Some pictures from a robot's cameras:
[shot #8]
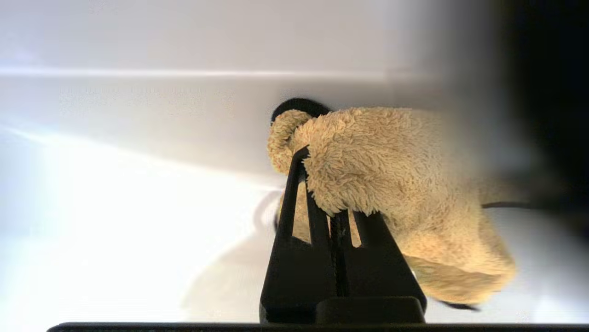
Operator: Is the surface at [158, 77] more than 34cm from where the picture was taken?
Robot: no
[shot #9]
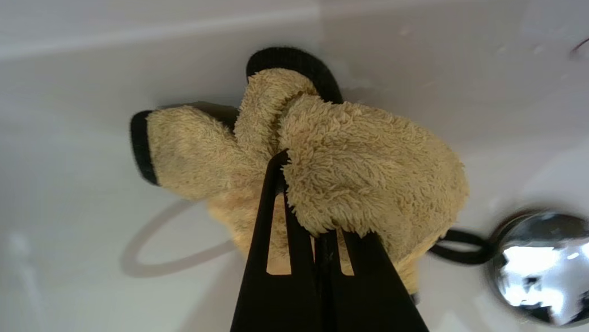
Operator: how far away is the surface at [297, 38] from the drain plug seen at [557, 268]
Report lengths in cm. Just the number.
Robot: 18.5
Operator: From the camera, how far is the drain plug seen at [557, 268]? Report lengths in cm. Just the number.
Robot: 20.8
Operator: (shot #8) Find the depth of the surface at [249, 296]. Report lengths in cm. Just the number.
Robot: 24.3
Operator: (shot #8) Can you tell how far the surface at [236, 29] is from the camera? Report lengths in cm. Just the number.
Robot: 19.0
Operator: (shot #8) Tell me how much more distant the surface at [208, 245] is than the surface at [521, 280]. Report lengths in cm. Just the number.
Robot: 5.1
